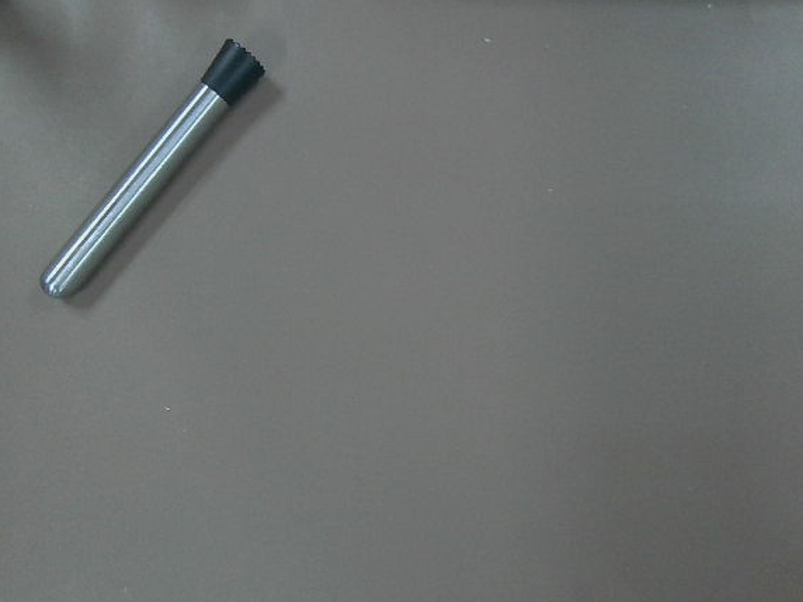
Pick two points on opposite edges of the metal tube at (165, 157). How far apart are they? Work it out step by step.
Real span ~ 20.9 cm
Edge pixels: (53, 297), (249, 53)
Span in pixels = sqrt((249 - 53)**2 + (297 - 53)**2) = 313 px
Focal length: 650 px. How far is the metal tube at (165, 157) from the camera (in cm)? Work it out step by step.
Depth = focal length * real span / span in pixels = 650 * 20.9 / 313 = 43.4 cm
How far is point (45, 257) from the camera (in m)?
0.451
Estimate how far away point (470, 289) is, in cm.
44.0
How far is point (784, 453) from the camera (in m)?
0.421
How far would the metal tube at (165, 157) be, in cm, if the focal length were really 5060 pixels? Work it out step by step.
Depth = focal length * real span / span in pixels = 5060 * 20.9 / 313 = 337.9 cm
